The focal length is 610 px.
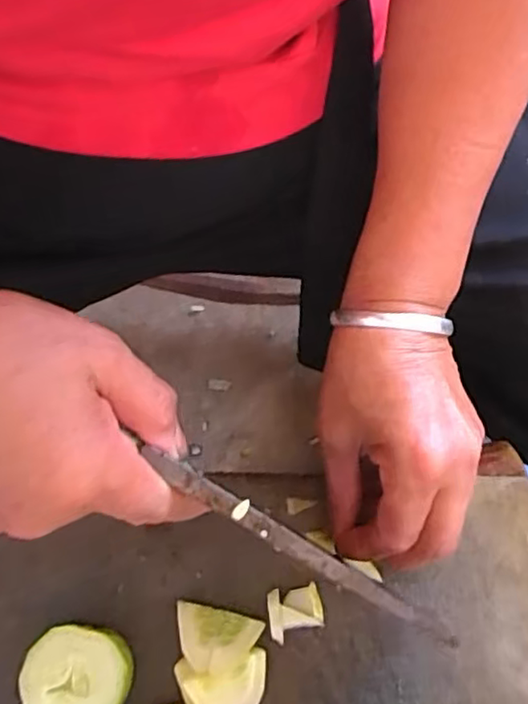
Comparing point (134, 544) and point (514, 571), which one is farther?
point (134, 544)

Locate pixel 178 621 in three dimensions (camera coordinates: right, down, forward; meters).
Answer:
(-0.038, 0.127, 0.333)

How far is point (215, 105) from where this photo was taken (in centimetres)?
27.9

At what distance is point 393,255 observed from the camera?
279 millimetres

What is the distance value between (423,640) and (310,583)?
62 millimetres

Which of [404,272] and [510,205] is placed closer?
[404,272]

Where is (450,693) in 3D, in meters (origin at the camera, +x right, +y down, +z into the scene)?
(0.093, 0.162, 0.318)

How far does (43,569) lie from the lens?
14.37 inches

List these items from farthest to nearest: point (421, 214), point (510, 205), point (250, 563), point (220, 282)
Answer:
1. point (220, 282)
2. point (250, 563)
3. point (510, 205)
4. point (421, 214)

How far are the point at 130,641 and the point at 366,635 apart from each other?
11.8 centimetres

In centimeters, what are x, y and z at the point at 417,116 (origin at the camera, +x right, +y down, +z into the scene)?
(7.2, -11.0, 26.2)

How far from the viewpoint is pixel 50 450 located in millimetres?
226

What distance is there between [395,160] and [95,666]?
0.28m

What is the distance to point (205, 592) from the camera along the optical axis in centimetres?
34.7

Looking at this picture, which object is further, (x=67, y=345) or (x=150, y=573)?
(x=150, y=573)

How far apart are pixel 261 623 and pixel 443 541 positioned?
10.4 cm

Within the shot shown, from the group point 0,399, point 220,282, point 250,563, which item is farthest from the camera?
point 220,282

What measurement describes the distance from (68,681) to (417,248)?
26.3cm

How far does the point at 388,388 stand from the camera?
0.28 meters

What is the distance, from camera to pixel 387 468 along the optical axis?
279 mm

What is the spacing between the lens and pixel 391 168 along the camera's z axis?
27.7 cm

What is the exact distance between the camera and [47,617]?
35.9cm

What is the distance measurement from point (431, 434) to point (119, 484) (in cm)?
13.0
